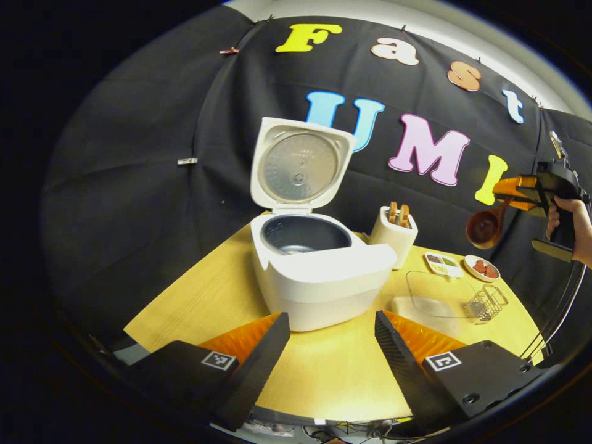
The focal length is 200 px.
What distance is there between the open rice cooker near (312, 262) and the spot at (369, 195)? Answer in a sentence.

The straight-line distance between the open rice cooker near (312, 262) and the spot at (369, 195) is 60.5 cm.

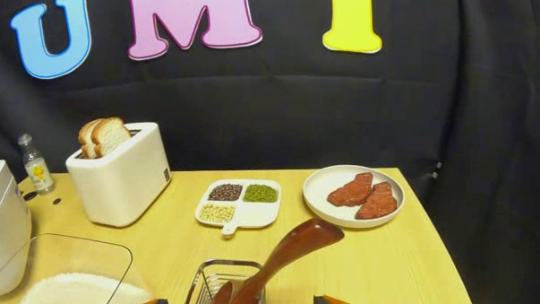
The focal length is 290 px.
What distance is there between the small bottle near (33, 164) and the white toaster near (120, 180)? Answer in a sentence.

The straight-line distance between the small bottle near (33, 164) and the white toaster near (120, 180) is 36.9 cm.

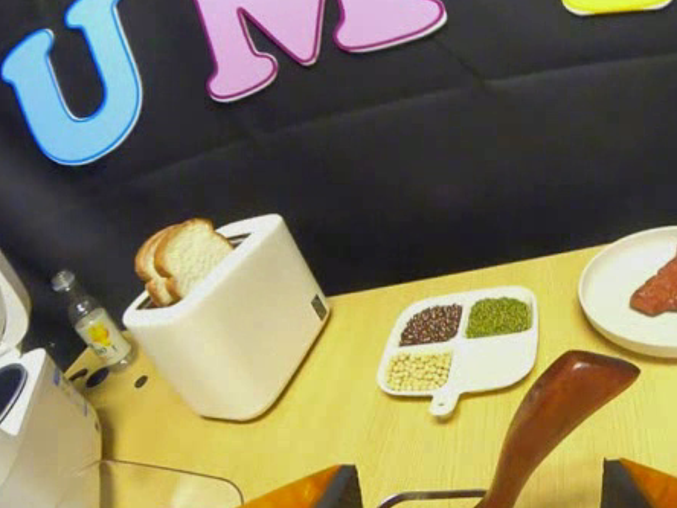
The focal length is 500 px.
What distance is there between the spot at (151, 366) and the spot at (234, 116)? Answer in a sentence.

The straight-line distance between the spot at (151, 366) and the spot at (234, 116) is 44.0 cm.

